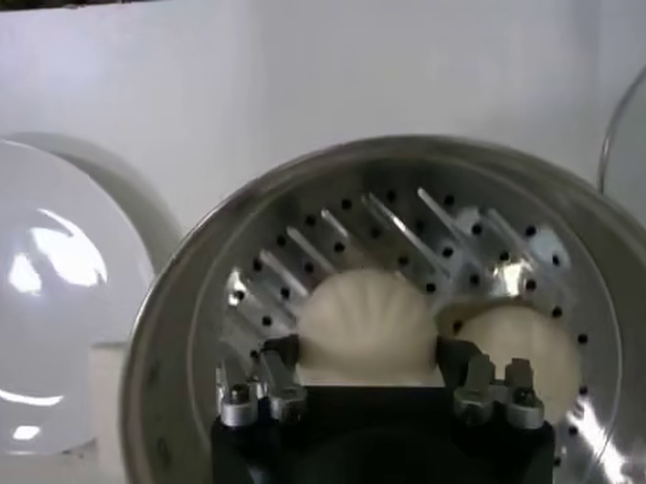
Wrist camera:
<question>Tell me the distance from the viewpoint to the baozi at [366, 325]. Answer in millimeters.</question>
<answer>About 223 millimeters</answer>
